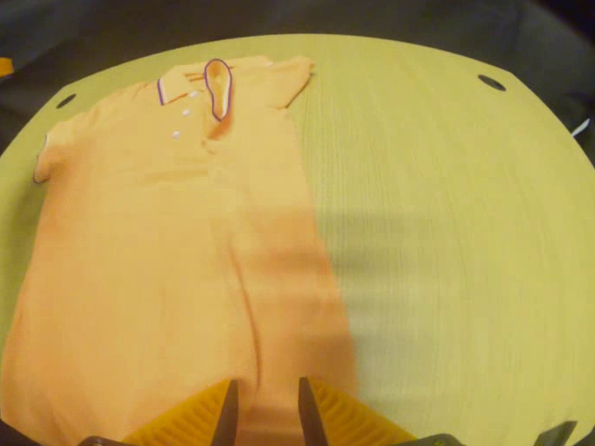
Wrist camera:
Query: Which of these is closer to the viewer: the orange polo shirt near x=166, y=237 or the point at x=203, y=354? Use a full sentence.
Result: From the camera's viewpoint, the closer of the orange polo shirt near x=166, y=237 and the point at x=203, y=354 is the point at x=203, y=354.
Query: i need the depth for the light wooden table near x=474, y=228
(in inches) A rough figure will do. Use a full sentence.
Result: The camera is separated from the light wooden table near x=474, y=228 by 7 inches.
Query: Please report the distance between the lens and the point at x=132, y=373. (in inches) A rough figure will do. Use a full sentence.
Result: The estimated depth of the point at x=132, y=373 from the camera is 5 inches.
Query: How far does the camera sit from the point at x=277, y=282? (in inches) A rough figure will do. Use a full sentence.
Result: The camera sees the point at x=277, y=282 at a depth of 6 inches.
